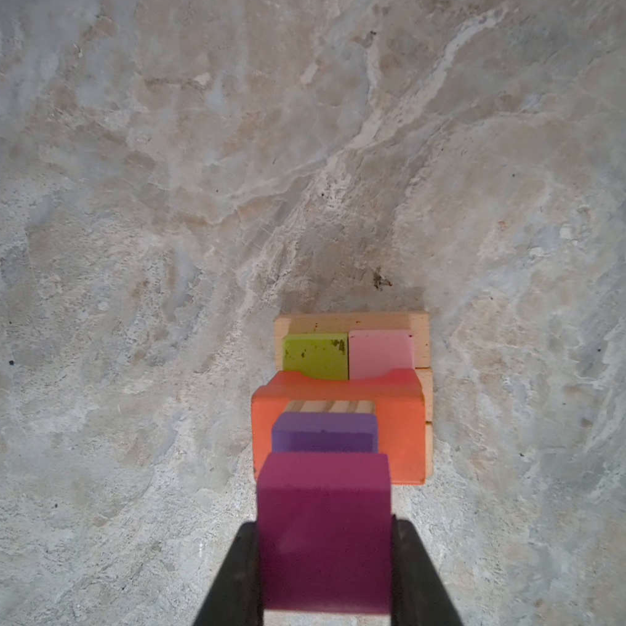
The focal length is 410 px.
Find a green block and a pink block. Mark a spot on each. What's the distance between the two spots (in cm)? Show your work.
Green block: pixel (314, 354), depth ≈ 18.5 cm
Pink block: pixel (381, 354), depth ≈ 18.2 cm
Offset across the image ≈ 3.0 cm
Depth offset = 18.5 − 18.2 = 0.3 cm
Total distance = √(offset across the image² + depth offset²) = √(3.0² + 0.3²) = 3.0 cm
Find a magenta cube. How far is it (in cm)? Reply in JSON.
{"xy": [323, 537], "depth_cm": 8.7}
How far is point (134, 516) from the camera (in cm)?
23.3
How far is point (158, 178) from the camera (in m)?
0.216
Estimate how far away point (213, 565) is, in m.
0.232
